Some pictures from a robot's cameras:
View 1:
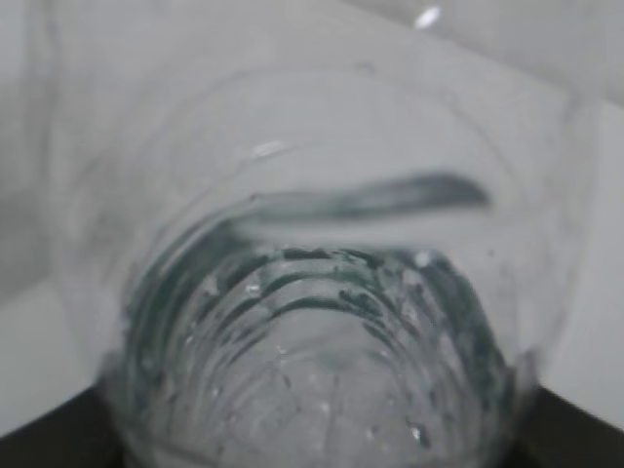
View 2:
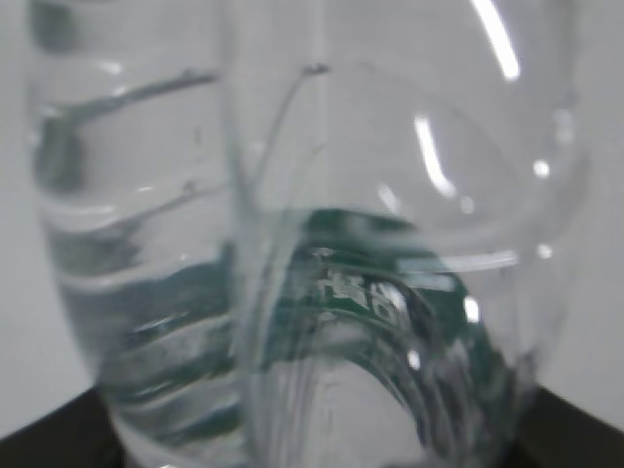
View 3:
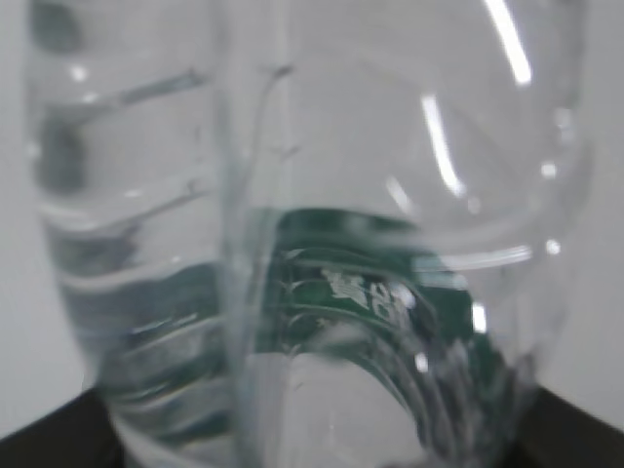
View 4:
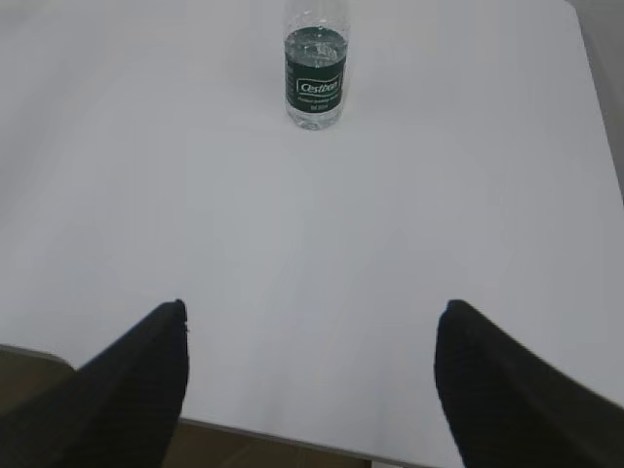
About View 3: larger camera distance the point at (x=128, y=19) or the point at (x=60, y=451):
the point at (x=128, y=19)
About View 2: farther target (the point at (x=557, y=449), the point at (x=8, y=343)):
the point at (x=8, y=343)
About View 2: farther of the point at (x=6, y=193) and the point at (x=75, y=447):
the point at (x=6, y=193)
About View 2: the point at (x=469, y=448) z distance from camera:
3.1 inches
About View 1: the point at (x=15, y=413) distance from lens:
6.7 inches
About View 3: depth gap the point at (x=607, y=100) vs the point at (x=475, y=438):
9.9 inches
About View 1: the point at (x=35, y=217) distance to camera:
9.1 inches
